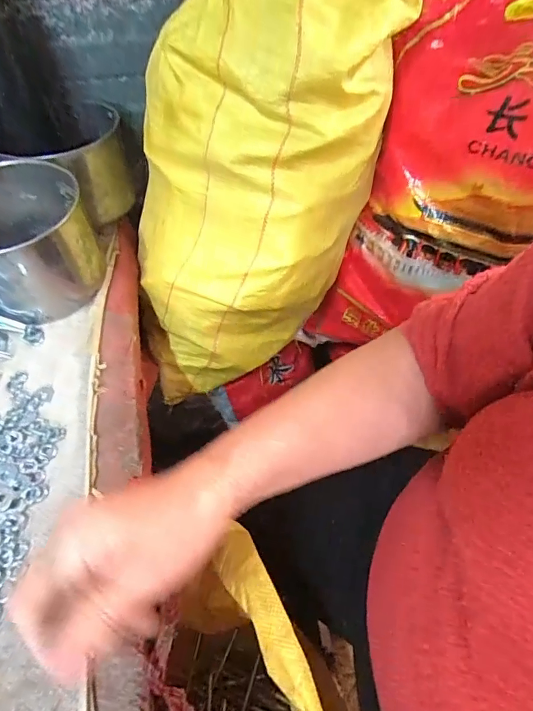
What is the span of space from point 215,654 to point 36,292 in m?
0.50

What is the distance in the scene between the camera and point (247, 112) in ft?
1.30

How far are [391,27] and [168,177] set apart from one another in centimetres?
23.9

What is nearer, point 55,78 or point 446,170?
point 446,170

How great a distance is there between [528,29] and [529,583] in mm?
521

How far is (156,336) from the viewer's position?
0.54 meters

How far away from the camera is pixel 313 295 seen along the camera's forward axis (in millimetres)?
535

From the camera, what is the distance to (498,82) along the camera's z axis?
429mm

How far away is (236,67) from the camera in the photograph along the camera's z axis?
1.213ft

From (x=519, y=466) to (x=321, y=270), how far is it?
34.4 centimetres

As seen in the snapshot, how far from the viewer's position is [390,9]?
392 millimetres

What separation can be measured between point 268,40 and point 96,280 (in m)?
0.26

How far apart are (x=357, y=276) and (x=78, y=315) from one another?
324mm

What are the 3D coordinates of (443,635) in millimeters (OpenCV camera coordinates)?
(96, 152, 234)

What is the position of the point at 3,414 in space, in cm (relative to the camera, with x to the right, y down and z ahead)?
(-22.3, 5.1, 38.3)

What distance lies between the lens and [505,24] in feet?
1.59

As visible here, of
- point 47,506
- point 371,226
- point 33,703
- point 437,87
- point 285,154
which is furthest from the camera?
point 371,226

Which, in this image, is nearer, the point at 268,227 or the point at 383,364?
the point at 383,364

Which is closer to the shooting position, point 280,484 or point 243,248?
point 280,484

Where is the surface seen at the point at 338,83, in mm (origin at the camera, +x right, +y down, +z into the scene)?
(60, -223, 381)

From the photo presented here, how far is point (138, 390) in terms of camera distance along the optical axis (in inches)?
16.26

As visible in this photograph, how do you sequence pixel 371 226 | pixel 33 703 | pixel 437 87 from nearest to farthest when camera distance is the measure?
pixel 33 703, pixel 437 87, pixel 371 226

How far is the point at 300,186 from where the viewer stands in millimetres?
427
